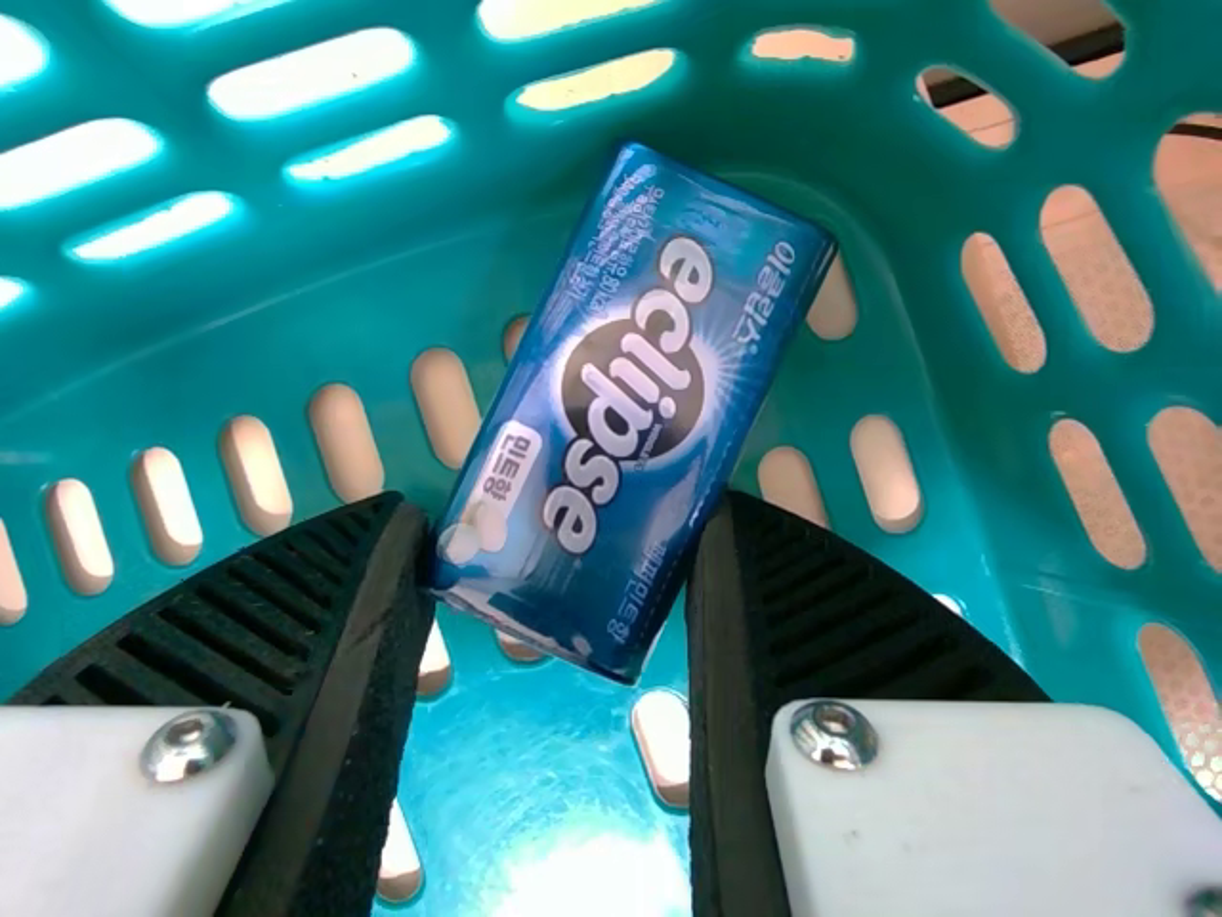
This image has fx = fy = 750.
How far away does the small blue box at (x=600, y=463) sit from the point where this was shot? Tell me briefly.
The camera is separated from the small blue box at (x=600, y=463) by 4.5 in.
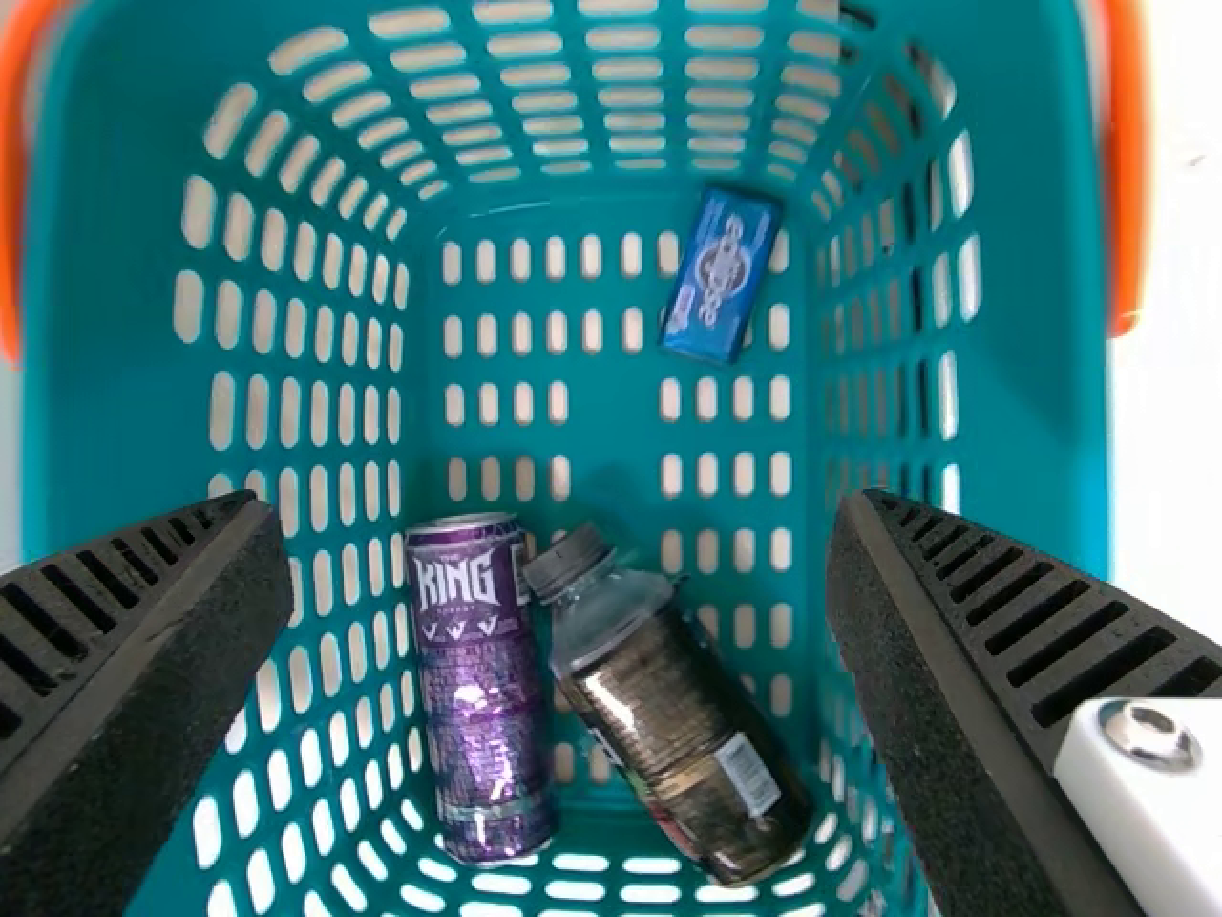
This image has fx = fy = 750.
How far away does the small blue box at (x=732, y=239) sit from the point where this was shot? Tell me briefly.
The camera is separated from the small blue box at (x=732, y=239) by 13.7 in.
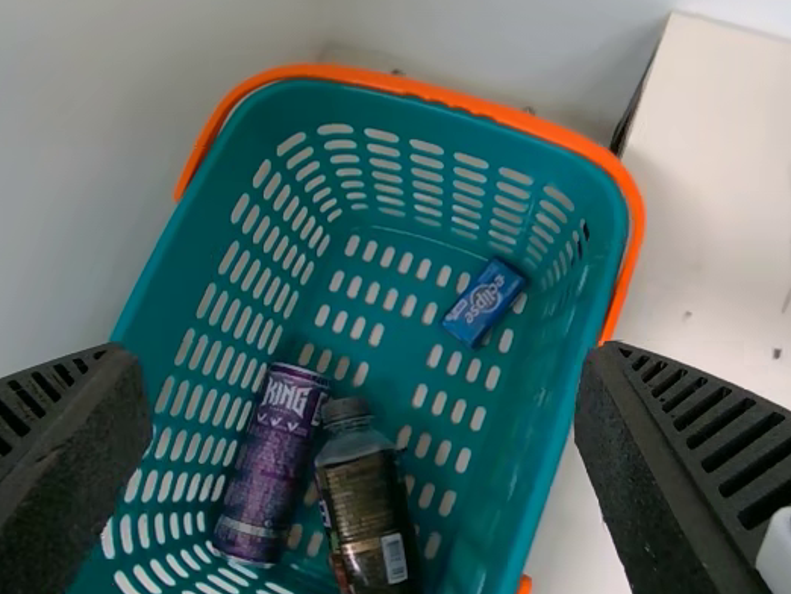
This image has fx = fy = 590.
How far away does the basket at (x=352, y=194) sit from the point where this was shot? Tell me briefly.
The camera is separated from the basket at (x=352, y=194) by 20.5 in.
